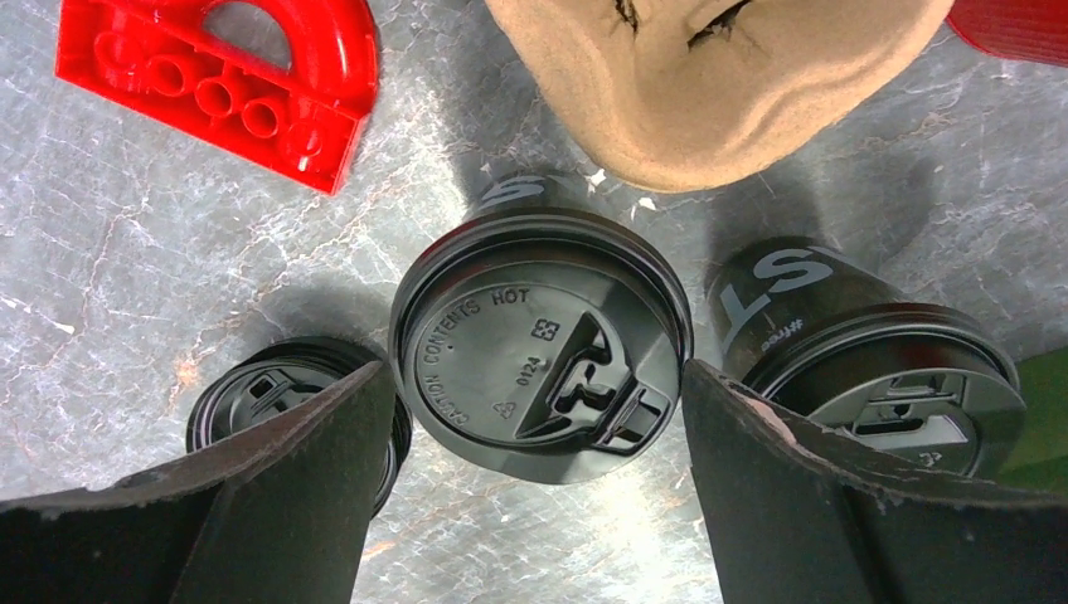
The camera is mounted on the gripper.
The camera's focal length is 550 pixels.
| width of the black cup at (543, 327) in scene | 8.4 centimetres. |
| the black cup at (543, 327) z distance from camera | 14.4 centimetres. |
